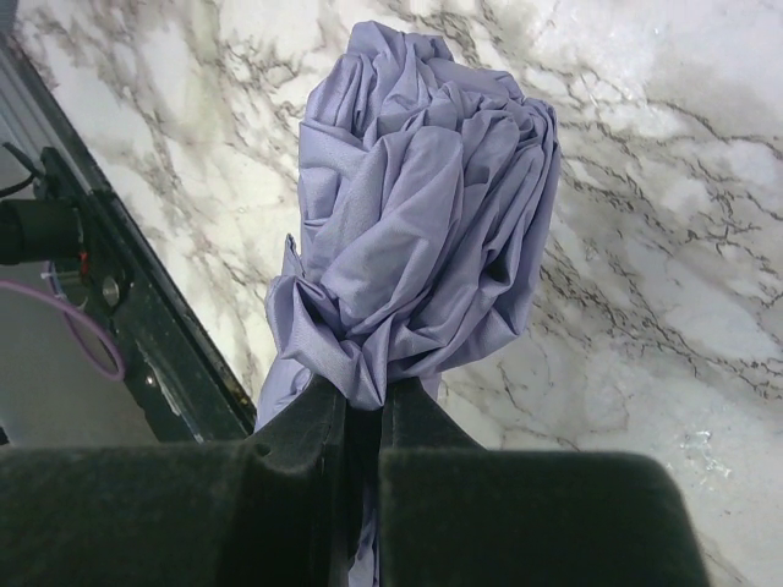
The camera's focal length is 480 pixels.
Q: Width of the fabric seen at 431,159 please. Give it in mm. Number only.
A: 58
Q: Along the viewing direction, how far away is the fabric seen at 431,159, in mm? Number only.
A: 98
